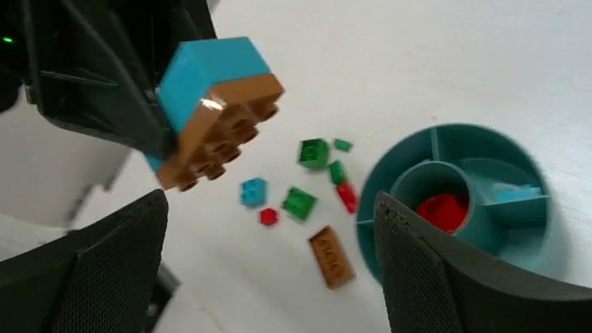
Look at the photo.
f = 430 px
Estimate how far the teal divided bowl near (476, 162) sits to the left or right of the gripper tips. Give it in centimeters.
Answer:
17.9 to the right
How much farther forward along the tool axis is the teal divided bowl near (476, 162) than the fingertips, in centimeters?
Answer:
15.8
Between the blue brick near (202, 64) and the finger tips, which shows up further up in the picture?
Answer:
The blue brick near (202, 64).
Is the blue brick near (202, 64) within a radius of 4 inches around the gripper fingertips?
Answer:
Yep.
